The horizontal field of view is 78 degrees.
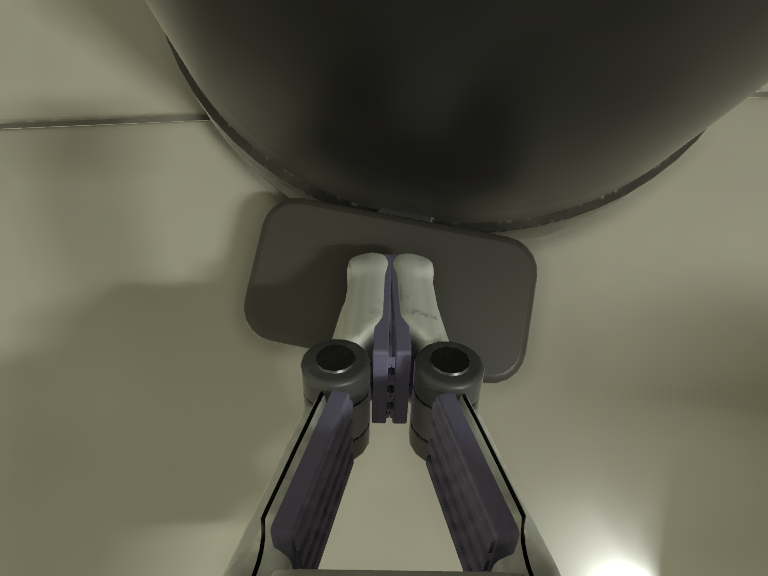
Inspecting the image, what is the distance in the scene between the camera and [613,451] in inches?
7.21

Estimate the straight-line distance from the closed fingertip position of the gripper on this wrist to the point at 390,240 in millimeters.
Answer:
32

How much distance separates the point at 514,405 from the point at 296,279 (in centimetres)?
9.8

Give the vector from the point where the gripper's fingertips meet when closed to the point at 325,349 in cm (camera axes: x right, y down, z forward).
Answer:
(-1.4, 0.6, -3.4)

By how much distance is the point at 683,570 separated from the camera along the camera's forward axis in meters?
0.176

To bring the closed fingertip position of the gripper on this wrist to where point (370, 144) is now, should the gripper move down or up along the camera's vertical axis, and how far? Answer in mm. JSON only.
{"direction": "up", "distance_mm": 45}

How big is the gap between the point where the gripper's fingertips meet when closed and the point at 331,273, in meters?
0.030

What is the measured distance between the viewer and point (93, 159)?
20.2 centimetres

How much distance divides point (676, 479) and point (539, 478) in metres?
0.053

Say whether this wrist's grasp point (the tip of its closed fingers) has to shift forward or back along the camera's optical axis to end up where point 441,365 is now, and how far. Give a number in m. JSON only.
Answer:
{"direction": "back", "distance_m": 0.037}

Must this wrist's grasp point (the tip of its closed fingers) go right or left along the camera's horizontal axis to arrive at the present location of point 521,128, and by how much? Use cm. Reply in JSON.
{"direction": "right", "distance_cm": 2.9}

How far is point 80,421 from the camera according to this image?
183 mm

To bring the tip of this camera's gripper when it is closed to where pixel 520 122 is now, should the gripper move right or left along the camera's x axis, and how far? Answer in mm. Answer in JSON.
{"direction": "right", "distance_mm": 28}

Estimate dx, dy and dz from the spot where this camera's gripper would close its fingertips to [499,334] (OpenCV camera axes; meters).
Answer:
(0.036, 0.008, 0.018)

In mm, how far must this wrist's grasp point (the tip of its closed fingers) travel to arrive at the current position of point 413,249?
31

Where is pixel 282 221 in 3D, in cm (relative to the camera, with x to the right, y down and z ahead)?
(-3.4, -2.2, 15.9)

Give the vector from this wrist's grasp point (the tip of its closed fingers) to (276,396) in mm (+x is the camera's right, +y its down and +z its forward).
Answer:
(-44, 35, 49)

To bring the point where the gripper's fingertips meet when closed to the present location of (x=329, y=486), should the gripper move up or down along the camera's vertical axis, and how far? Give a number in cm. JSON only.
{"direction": "down", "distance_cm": 2.9}

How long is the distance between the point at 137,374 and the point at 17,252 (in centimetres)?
7.3

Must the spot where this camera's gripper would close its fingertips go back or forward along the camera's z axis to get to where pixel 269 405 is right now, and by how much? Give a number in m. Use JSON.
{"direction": "forward", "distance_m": 0.048}
